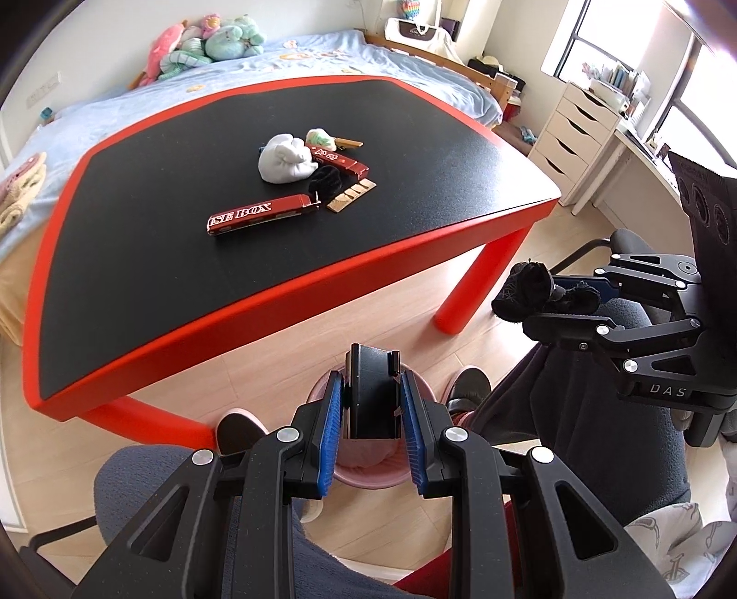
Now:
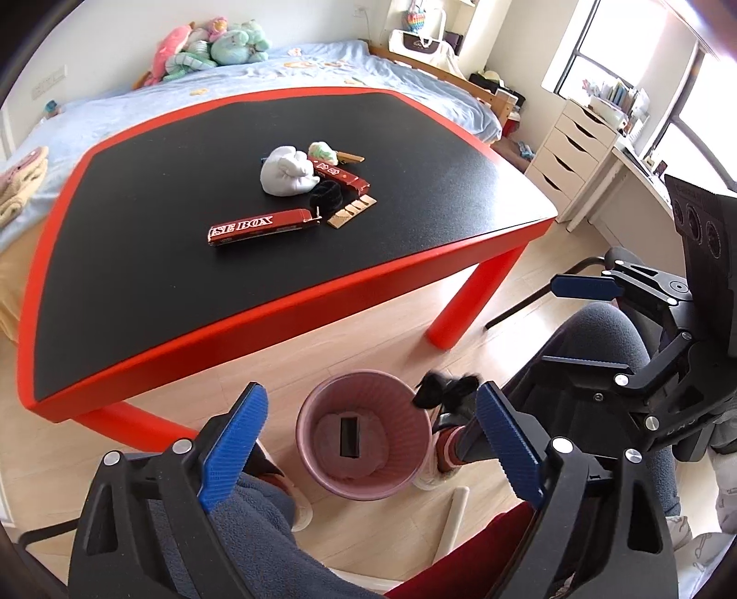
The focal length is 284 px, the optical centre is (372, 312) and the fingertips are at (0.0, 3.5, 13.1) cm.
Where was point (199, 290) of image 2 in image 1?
[200, 279]
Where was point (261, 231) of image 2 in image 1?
[260, 218]
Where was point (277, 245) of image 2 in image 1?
[277, 232]
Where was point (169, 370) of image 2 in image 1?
[174, 360]
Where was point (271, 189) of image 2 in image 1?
[269, 176]
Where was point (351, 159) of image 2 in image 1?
[350, 144]
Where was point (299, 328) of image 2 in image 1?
[305, 312]
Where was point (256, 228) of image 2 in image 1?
[255, 215]
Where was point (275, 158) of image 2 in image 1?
[272, 146]
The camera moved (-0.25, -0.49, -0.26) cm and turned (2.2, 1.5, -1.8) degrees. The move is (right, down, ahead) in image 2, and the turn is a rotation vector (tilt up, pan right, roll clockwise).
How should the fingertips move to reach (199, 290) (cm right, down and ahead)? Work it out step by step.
Same point in image 1: (200, 279)
Lens distortion: too large to triangulate
Estimated depth ≈ 17.7 cm
Right of the camera ≈ -12.5 cm
Down from the camera ≈ -1.6 cm
From the fingertips = (right, down, depth) − fingertips = (-12.5, -1.6, 17.7) − (0.0, 3.5, 13.1) = (-12.5, -5.1, 4.6) cm
Between the fingers? no
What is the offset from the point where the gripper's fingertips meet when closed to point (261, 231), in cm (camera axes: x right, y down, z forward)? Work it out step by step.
Same point in image 1: (260, 218)
Lens distortion: small
Corrected for the turn = (260, 218) rotated by (-2.2, -1.5, 1.8) degrees = (256, 225)
Parallax in y = 225 − 231 = -6 px, too small to triangulate
Estimated depth ≈ 20.5 cm
Right of the camera ≈ -8.7 cm
Down from the camera ≈ -6.4 cm
From the fingertips = (right, down, depth) − fingertips = (-8.7, -6.4, 20.5) − (0.0, 3.5, 13.1) = (-8.7, -9.9, 7.4) cm
Between the fingers? no
